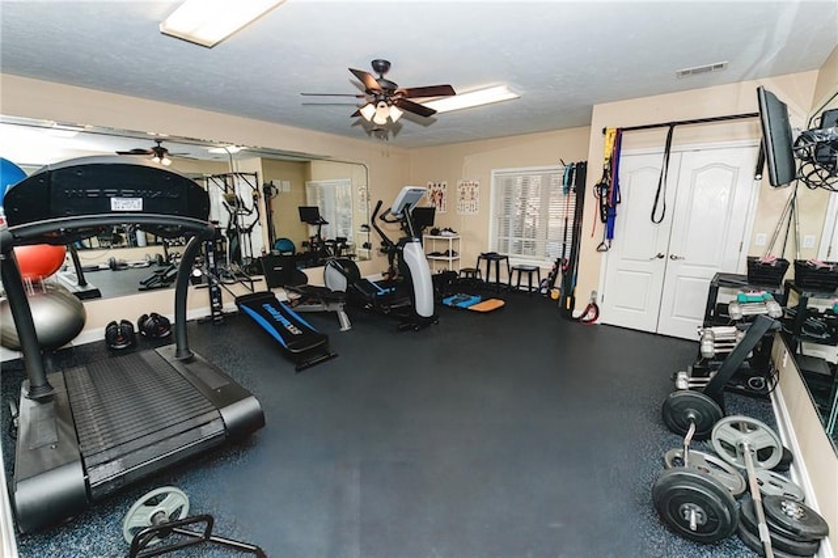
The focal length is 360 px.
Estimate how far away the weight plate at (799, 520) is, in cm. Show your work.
Edge pixels: (762, 501), (828, 533)
Physical size ≈ 32.7 cm
Size in pixels = √((828 - 762)² + (533 - 501)²) = 73 px
Depth = focal length × physical size / size in pixels = 360 × 32.7 / 73 = 161.3 cm
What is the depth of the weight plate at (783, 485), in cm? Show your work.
Edge pixels: (757, 480), (802, 489)
Physical size ≈ 24.0 cm
Size in pixels = √((802 - 757)² + (489 - 480)²) = 46 px
Depth = focal length × physical size / size in pixels = 360 × 24.0 / 46 = 187.8 cm
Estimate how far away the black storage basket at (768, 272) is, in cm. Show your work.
Edge pixels: (746, 266), (788, 266)
Physical size ≈ 36.9 cm
Size in pixels = 788 - 746 = 42 px
Depth = focal length × physical size / size in pixels = 360 × 36.9 / 42 = 316.3 cm
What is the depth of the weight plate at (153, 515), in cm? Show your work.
Edge pixels: (121, 527), (188, 495)
Physical size ≈ 35.5 cm
Size in pixels = √((188 - 121)² + (527 - 495)²) = 74 px
Depth = focal length × physical size / size in pixels = 360 × 35.5 / 74 = 172.7 cm
